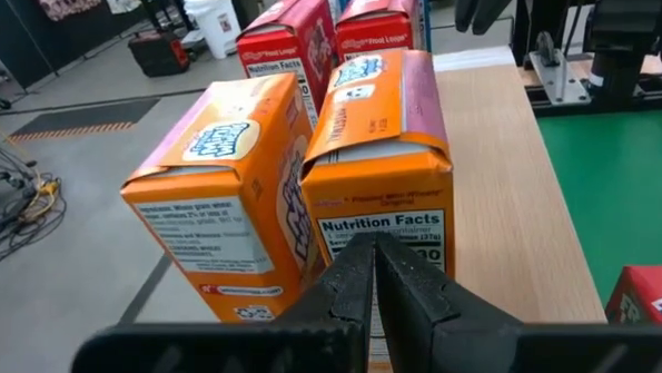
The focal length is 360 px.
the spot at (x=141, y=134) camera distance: 2.75 m
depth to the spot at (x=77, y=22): 4.57 m
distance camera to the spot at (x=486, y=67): 0.37 m
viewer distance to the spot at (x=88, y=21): 4.70 m
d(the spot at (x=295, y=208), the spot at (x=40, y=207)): 2.77 m
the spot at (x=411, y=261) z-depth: 0.08 m
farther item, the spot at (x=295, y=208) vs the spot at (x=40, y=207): The spot at (x=40, y=207)
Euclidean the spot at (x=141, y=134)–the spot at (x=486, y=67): 2.88 m
